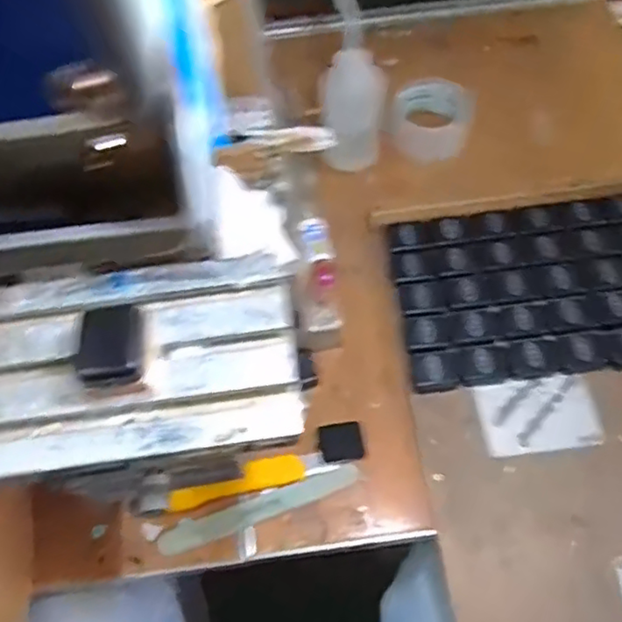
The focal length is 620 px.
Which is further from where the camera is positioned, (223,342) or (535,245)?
(535,245)

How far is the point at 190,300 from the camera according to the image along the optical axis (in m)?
0.38

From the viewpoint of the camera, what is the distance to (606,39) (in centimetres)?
83.1

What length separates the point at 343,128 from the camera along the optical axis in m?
0.66

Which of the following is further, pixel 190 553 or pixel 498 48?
pixel 498 48

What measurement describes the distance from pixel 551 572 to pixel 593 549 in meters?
0.04

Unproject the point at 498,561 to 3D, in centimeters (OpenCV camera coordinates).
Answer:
(14.8, 19.8, 48.7)

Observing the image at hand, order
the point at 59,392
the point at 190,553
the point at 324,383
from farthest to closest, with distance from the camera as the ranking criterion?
the point at 324,383, the point at 190,553, the point at 59,392

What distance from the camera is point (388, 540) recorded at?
511 mm

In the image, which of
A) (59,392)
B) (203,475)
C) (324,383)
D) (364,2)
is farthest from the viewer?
(364,2)

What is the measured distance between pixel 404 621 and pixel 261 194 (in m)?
0.42

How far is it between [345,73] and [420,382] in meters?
0.32

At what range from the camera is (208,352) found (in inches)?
14.36

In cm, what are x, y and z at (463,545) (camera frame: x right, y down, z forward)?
(12.2, 18.7, 49.1)

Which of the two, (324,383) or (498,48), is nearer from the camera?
(324,383)

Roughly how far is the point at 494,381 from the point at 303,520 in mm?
213

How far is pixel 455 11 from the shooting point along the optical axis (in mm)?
840

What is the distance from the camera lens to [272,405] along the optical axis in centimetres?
34.6

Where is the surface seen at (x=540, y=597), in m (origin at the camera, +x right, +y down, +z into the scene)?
(0.178, 0.222, 0.477)

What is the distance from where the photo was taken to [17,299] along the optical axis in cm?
37.6

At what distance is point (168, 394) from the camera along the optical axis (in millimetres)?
345

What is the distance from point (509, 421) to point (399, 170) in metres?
0.32

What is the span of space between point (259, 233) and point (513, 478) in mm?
298
